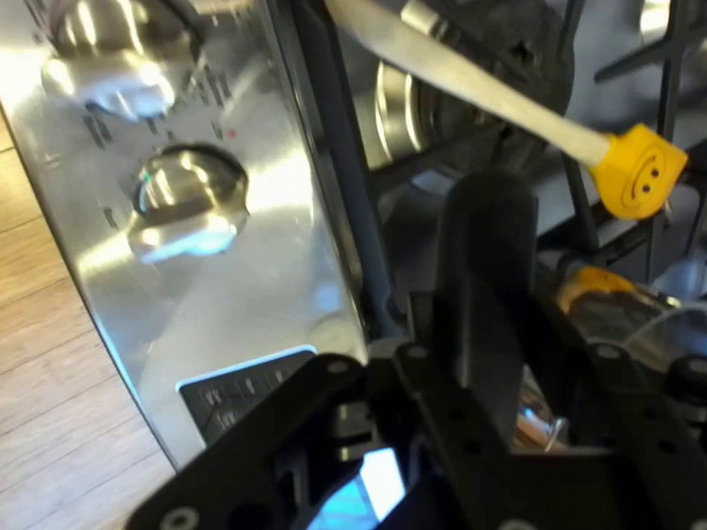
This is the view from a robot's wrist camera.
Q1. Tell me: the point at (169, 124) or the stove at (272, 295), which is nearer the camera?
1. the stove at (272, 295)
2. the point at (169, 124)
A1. 2

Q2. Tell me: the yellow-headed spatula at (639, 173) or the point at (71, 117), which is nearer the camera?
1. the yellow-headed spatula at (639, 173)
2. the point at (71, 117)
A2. 2

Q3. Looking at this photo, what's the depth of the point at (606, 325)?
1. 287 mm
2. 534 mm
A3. 1

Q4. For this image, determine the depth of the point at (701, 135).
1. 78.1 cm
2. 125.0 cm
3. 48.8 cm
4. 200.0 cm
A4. 3

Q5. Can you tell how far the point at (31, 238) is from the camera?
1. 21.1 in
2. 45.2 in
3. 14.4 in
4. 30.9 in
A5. 2

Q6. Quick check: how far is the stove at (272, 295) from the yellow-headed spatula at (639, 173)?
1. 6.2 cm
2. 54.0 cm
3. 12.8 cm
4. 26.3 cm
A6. 4

